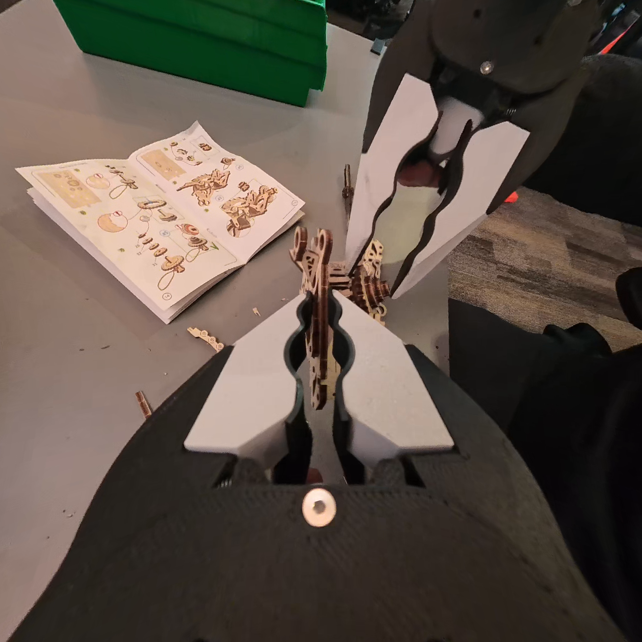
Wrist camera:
**Question:** Give me the depth of the surface at (596,344). Tell me briefly.
**Answer:** It's 32.4 cm away.

**Question:** Please verify whether the lens is less than 70 cm from the surface at (541,216). Return a boolean.
**Answer:** false

**Question:** Is the surface at (223,86) more in the foreground than the surface at (521,195)? Return a boolean.
**Answer:** true

**Question:** What distance separates the surface at (635,231) from the camera? Tell me briefly.
**Answer:** Looks like 174.8 cm.

**Question:** Find the distance between the surface at (182,218) and the camera. Tell me briefly.
**Answer:** Depth: 25.4 cm.

**Question:** What's the distance to the surface at (414,463) from the camera position? Tell me briefly.
**Answer:** 6.0 cm, roughly.

**Question:** Please estimate how far the surface at (414,463) lies from the surface at (182,218). Tell me briefly.
**Answer:** approx 27.8 cm

